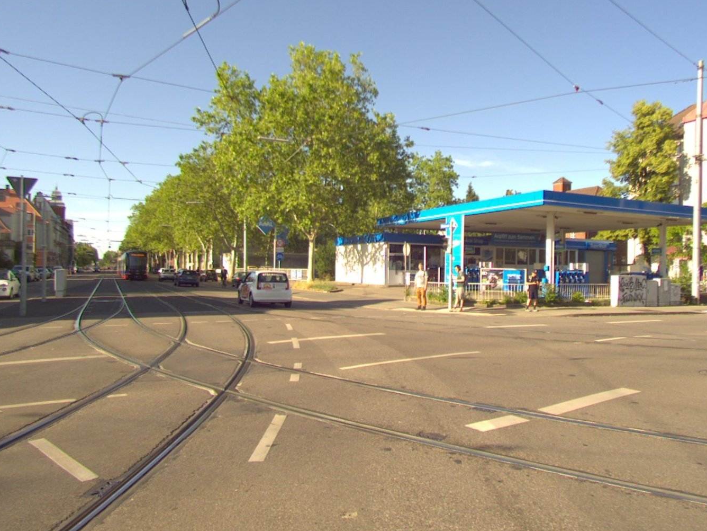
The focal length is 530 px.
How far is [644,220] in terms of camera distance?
31.4 metres

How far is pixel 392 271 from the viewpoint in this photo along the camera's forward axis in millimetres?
39867

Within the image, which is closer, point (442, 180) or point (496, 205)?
point (496, 205)

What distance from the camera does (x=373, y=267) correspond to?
41306mm

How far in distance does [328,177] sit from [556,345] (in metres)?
30.9

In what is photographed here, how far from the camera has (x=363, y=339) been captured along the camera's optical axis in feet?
34.7

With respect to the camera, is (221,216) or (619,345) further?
(221,216)

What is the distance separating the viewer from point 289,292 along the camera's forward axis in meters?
20.5

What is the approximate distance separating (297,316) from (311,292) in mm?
19726

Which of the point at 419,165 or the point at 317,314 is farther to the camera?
the point at 419,165

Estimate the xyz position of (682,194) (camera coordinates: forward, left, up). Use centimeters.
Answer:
(6029, -3868, 804)

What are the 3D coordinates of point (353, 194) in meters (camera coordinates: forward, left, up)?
(37.33, -0.03, 4.88)

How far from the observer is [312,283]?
39304 mm

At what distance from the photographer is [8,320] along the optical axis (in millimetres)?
14579

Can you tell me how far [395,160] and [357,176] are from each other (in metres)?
6.00

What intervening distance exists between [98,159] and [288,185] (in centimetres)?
1626

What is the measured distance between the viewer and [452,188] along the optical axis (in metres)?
78.0

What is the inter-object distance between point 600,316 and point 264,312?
12.4 m

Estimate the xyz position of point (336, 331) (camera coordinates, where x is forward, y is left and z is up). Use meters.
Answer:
(12.09, 0.37, -1.46)

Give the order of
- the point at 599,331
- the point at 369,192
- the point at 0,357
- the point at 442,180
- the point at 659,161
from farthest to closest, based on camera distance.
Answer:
the point at 442,180 → the point at 659,161 → the point at 369,192 → the point at 599,331 → the point at 0,357

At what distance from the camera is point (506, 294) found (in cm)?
2193

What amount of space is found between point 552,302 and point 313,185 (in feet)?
55.6

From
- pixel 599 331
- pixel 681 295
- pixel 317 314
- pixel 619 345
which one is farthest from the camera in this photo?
pixel 681 295
